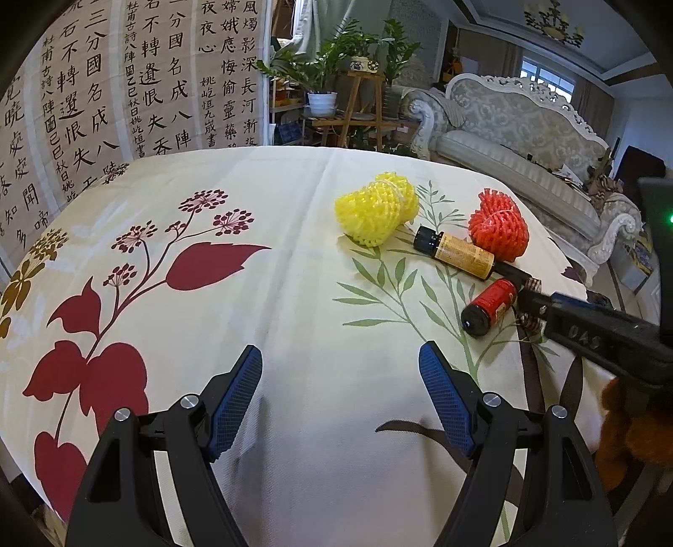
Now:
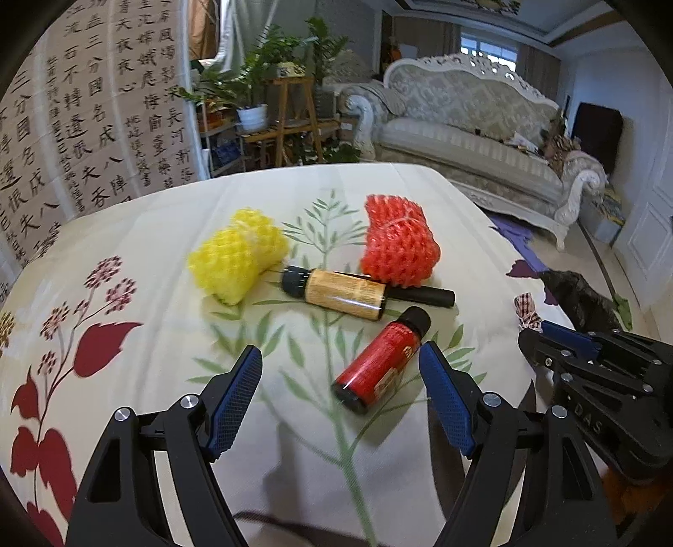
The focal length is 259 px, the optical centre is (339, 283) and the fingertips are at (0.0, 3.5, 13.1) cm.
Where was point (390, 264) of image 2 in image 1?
[500, 238]
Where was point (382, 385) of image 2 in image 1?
[499, 315]
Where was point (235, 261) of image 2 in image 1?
[391, 209]
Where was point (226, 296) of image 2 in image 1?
[370, 238]
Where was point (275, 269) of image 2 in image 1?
[399, 229]
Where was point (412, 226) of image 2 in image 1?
[515, 216]
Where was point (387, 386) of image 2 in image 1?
[499, 319]
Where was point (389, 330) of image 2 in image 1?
[500, 282]
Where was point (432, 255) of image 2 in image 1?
[526, 240]
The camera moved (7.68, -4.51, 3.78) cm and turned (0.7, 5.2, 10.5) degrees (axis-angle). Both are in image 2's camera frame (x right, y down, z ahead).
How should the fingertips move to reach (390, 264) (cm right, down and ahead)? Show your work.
In image 1: (500, 238)
Lens distortion: too large to triangulate
Depth by eye ≈ 15.6 cm
Right of the camera = (x − centre x) × depth / focal length = (390 − 339) × 15.6 / 259 = 3.1 cm
Down from the camera = (y − centre y) × depth / focal length = (264 − 283) × 15.6 / 259 = -1.1 cm
From the fingertips = (right, down, depth) − fingertips = (3.1, -1.1, 15.6) − (0.0, 3.5, 13.1) = (3.1, -4.6, 2.5) cm
Between the fingers? no
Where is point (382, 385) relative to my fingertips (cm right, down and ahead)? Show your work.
In image 1: (499, 315)
Lens distortion: too large to triangulate
Depth by eye ≈ 12.0 cm
Right of the camera ≈ 2.1 cm
Down from the camera ≈ 5.1 cm
From the fingertips = (right, down, depth) − fingertips = (2.1, 5.1, 12.0) − (0.0, 3.5, 13.1) = (2.1, 1.6, -1.1) cm
Between the fingers? maybe
